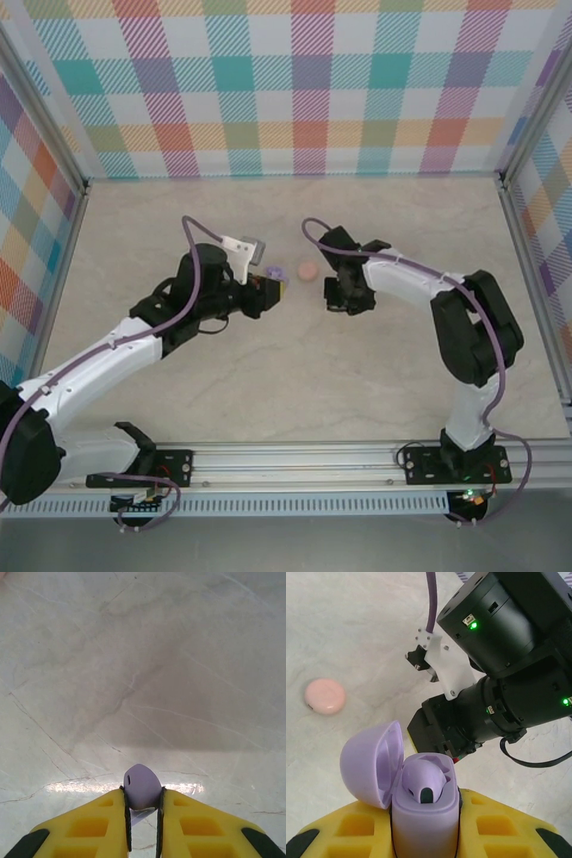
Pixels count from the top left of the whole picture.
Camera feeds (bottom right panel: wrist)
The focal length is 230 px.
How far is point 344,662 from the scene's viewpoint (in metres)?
0.352

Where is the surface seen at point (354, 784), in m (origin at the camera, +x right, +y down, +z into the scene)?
(-0.021, 0.020, 0.066)

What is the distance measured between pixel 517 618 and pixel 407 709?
0.248 meters

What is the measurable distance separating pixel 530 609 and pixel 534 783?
1.206 ft

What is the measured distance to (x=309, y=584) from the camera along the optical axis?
1.290 feet

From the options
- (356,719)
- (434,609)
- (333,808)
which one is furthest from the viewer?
(356,719)

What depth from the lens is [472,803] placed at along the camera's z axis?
78 mm

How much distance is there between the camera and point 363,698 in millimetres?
339

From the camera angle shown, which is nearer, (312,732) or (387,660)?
(312,732)

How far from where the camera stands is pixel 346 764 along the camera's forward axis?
67 millimetres

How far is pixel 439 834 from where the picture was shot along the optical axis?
0.062m

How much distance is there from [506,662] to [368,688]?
242 millimetres

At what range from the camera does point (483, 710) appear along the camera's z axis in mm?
203

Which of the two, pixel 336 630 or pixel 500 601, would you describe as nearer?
pixel 500 601

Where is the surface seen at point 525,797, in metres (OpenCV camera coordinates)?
(0.164, 0.140, 0.398)

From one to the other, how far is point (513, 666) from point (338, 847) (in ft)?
0.467

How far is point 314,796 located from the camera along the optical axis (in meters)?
0.252
